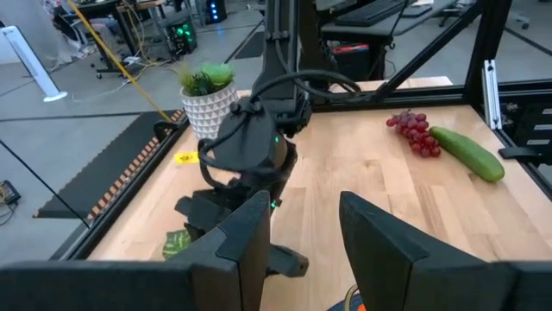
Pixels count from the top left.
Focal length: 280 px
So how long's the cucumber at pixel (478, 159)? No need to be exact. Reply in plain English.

Approximately 0.15 metres.

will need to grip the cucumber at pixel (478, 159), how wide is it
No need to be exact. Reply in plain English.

It measures about 0.04 metres.

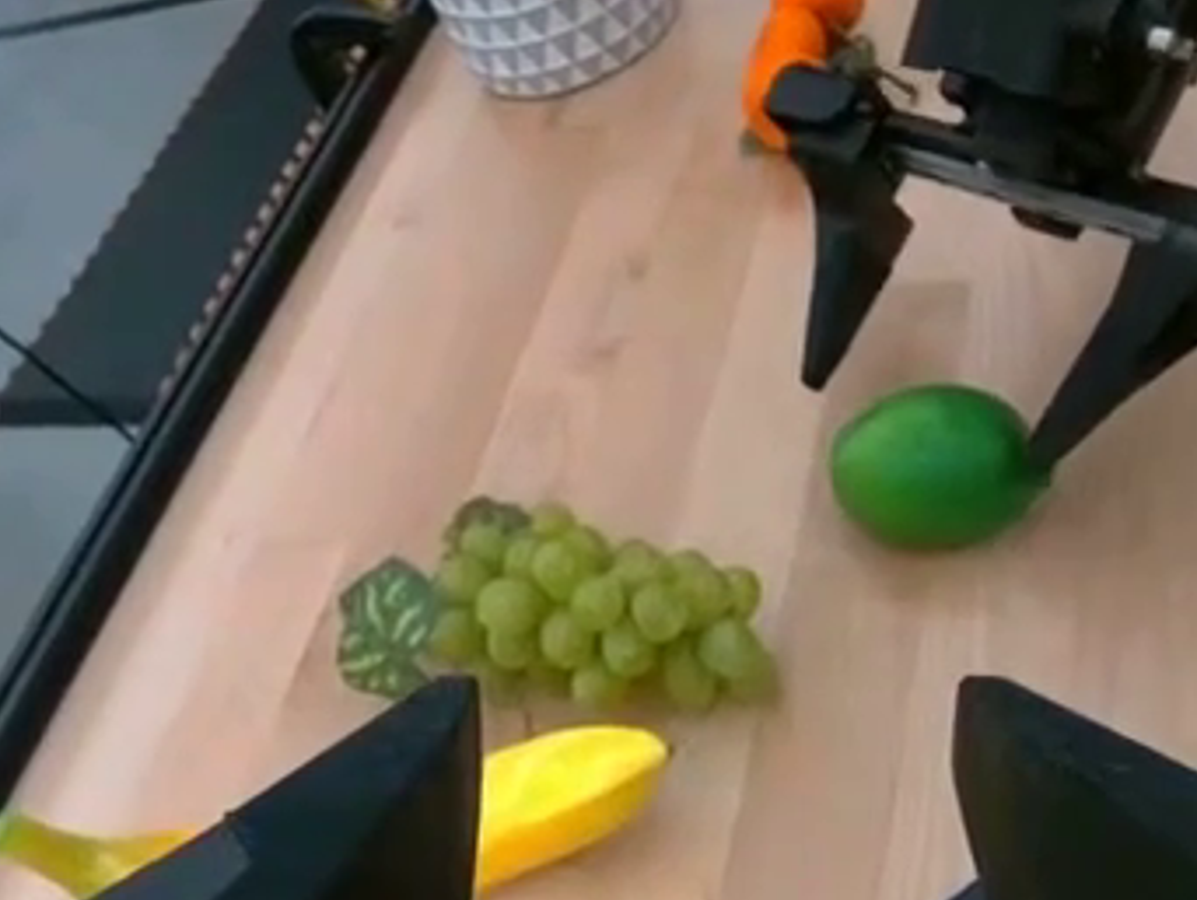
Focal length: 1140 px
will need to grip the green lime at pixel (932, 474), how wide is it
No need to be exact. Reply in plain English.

It measures about 0.06 metres.

